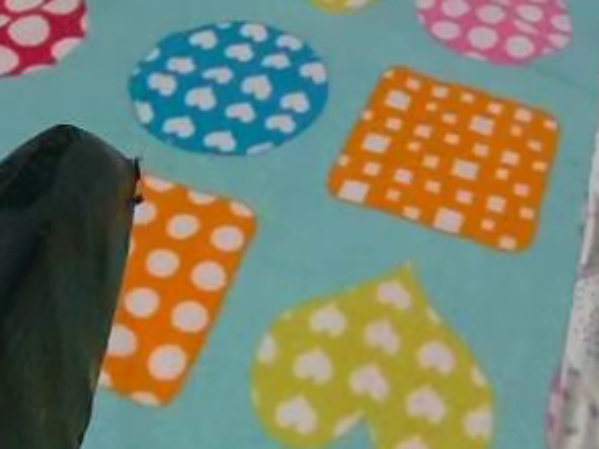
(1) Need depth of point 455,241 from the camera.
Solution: 513 mm
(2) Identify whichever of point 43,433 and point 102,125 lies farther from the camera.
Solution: point 102,125
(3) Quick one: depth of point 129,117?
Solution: 554 mm
